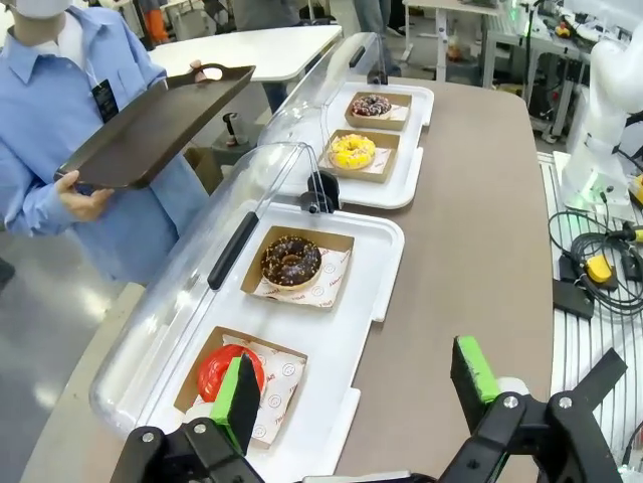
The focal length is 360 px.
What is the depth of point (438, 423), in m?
0.398
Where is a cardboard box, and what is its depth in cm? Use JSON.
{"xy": [398, 100], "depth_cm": 83.8}
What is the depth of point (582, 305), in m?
0.588
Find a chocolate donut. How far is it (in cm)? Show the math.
Position in the image: (291, 262)
Edge pixels: (264, 253), (318, 271)
Apparent span = √((318 - 264)² + (271 - 253)²) = 57 px
Actual span ≈ 8.8 cm
Distance from the camera = focal length × actual span / apparent span = 360 × 8.8 / 57 = 55.6 cm
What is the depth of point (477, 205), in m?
0.615
